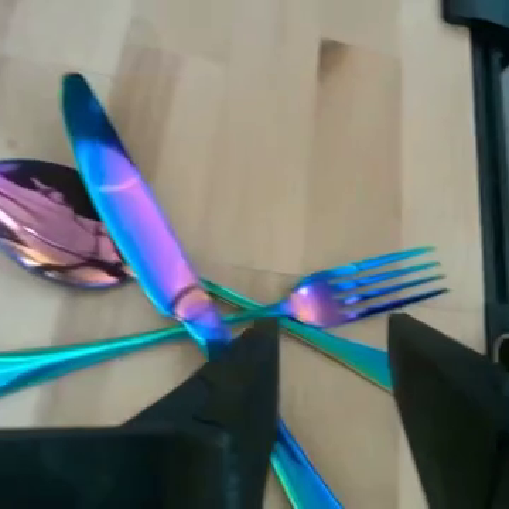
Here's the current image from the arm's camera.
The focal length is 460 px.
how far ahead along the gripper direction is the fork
3.8 in.
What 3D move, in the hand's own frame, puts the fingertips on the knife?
Left: 2.8 in, up: 0.5 in and forward: 3.0 in.
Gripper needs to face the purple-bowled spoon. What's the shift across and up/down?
Left: 3.9 in and up: 0.2 in.
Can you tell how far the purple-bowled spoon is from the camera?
6.6 in.
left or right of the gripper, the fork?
Right.
